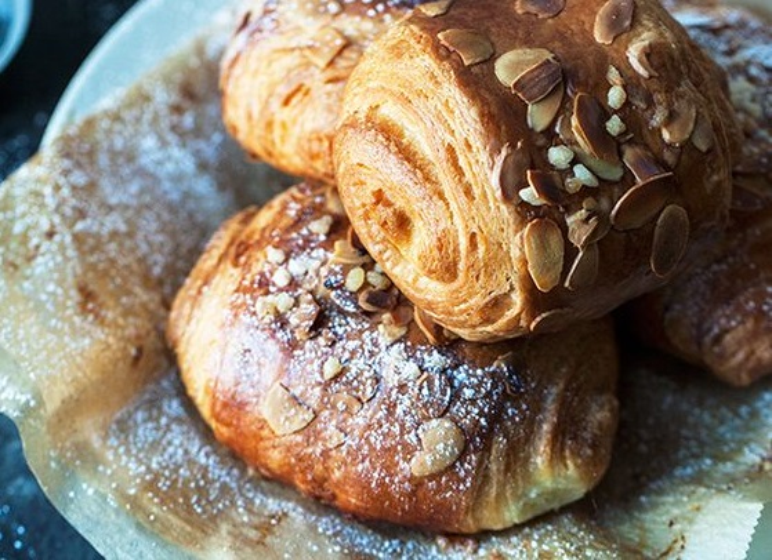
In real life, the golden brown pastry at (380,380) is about 0.11 m long.
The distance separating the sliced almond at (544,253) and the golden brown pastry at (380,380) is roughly 0.06 m.
